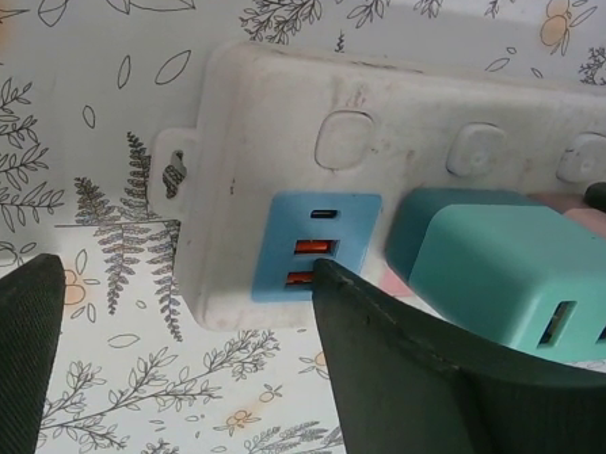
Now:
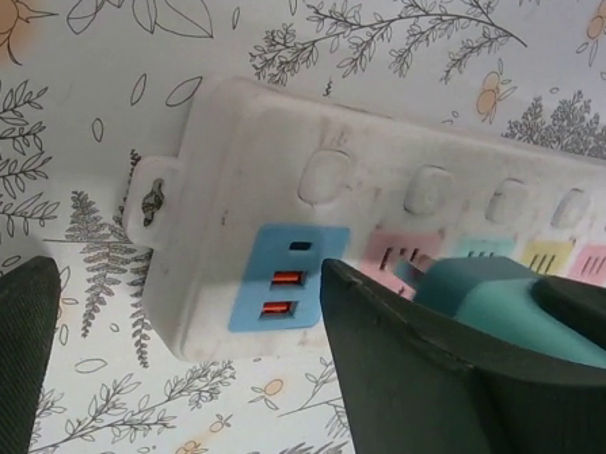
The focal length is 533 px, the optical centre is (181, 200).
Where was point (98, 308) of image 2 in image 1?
[121, 286]
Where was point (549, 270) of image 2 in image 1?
out of view
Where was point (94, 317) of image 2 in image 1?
[118, 296]
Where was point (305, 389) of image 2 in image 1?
hidden
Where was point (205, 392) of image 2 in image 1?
[248, 363]
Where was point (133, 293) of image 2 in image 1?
[154, 270]
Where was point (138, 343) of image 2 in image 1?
[169, 318]
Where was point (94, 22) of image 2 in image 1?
[66, 12]
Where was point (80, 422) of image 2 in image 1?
[123, 392]
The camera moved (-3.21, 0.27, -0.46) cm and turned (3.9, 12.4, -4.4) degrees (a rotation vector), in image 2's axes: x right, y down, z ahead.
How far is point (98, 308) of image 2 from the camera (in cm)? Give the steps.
In image 1: (121, 286)
Lens distortion: small
With the camera's turn undone = (121, 286) rotated by (-3.9, -12.4, 4.4) degrees = (-11, 319)
Shift in x = -11 − 98 = -109 px
Pixels from centre = -11 − 181 = -192 px
Depth = (focal length × move right − pixels from centre × move ahead) / shift = (533 × (-3.21) − (-192) × (-0.46)) / (-109) = (-1710.93 − 88.32) / (-109) = -1799.25 / (-109) = 16.5 cm
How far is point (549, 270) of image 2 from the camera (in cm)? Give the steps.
In image 1: out of view, so can't triangulate
Estimated depth ≈ 21.4 cm
